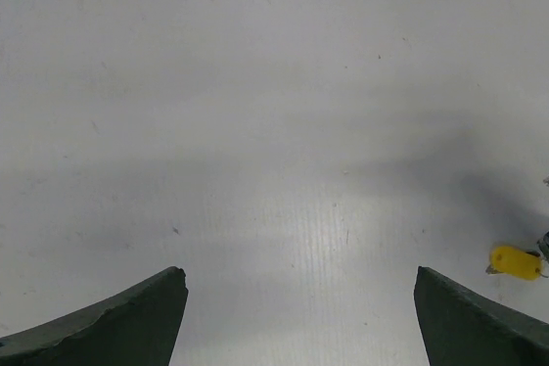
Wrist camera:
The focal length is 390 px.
The yellow key at 508,259 width? In inches, please.
Answer:
0.9 inches.
Give the depth of the yellow key at 508,259 relative to the camera.
1: 35.9 inches 2: 21.4 inches 3: 7.5 inches 4: 12.7 inches
Answer:
4
